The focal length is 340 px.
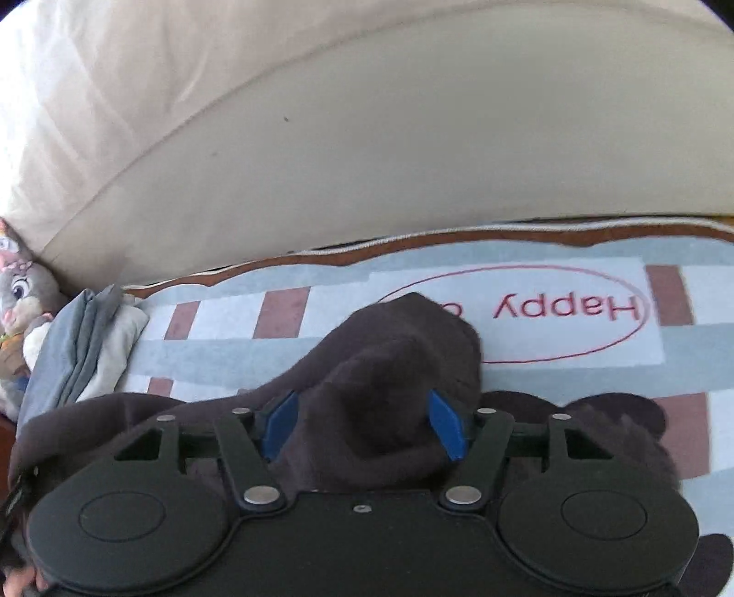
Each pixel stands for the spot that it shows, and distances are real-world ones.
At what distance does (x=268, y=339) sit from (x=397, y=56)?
0.937 ft

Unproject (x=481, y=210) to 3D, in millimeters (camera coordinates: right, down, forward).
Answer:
(120, -106, 311)

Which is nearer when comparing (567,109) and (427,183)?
(567,109)

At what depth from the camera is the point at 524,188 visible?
10.87 inches

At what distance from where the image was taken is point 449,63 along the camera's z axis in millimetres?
187

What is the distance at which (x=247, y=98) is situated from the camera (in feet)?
0.769

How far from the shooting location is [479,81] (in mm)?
195

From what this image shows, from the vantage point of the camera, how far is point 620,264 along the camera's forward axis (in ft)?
0.709

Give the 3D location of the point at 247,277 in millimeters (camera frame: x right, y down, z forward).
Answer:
(-139, -50, 405)

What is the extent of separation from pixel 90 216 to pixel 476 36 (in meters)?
0.550

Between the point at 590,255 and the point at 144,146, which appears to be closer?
the point at 590,255

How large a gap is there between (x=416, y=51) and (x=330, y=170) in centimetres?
14.8

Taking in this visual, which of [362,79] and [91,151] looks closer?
[362,79]

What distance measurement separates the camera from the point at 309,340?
320 millimetres

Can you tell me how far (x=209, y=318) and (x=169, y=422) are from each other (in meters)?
0.352

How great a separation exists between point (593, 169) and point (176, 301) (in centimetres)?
55.1

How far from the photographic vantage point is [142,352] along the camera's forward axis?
45.5 centimetres

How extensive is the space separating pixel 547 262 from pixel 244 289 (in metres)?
0.331

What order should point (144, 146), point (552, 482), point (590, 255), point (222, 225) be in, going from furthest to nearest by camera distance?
1. point (222, 225)
2. point (144, 146)
3. point (590, 255)
4. point (552, 482)

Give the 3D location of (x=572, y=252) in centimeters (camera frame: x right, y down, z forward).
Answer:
(17.7, -5.4, 24.1)

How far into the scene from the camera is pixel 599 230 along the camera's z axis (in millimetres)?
237

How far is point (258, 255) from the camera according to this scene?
1.424 feet

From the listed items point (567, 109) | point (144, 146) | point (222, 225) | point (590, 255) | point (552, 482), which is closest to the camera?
point (552, 482)
